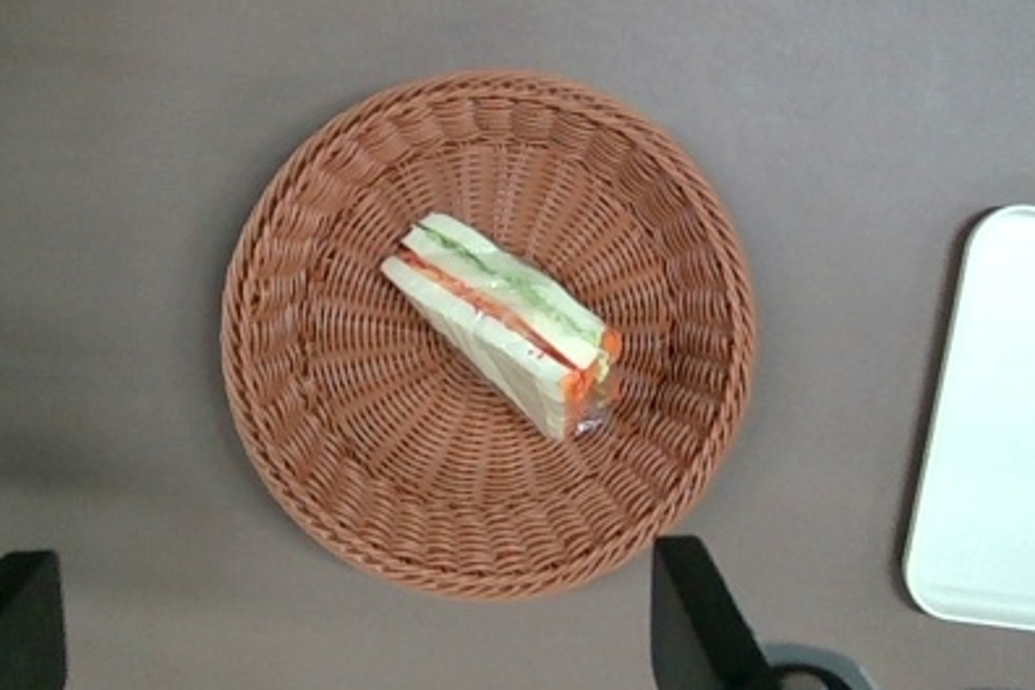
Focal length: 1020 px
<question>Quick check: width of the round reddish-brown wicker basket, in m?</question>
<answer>0.291 m</answer>
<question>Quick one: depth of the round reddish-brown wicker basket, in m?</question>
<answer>0.595 m</answer>
